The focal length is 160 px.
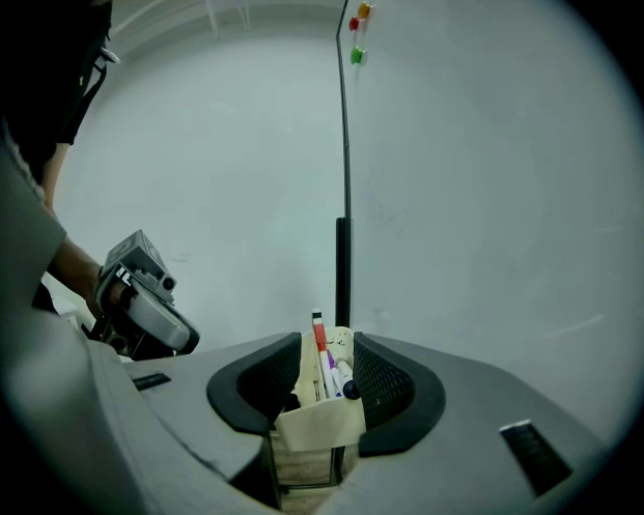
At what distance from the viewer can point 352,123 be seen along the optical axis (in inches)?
6.98

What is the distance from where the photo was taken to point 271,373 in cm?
6.4

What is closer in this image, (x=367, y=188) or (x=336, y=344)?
(x=367, y=188)

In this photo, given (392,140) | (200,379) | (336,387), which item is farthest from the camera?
(336,387)

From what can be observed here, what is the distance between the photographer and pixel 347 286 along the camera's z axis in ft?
0.702

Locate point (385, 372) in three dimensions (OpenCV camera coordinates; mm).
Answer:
(30, 55, 62)

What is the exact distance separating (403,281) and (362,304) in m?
0.083

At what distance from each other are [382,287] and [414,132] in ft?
0.357

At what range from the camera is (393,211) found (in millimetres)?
99

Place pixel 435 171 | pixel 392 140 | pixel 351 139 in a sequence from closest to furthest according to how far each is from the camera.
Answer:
pixel 435 171 → pixel 392 140 → pixel 351 139

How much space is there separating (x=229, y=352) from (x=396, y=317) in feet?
0.331

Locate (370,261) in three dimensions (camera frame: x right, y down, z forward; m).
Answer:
(0.046, 0.004, 0.142)

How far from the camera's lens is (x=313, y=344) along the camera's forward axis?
0.200m

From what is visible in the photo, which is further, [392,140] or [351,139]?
[351,139]

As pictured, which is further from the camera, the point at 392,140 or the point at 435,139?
the point at 392,140

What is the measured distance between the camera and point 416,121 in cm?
6.1

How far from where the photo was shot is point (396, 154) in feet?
0.287

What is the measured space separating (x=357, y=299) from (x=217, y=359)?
0.506 ft

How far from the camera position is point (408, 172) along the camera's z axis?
0.078 m

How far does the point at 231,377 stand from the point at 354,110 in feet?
0.927

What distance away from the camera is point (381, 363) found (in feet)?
0.220

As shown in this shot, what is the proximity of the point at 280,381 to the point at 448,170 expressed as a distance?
0.131 m

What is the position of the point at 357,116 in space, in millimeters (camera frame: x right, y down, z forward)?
(44, -179, 154)
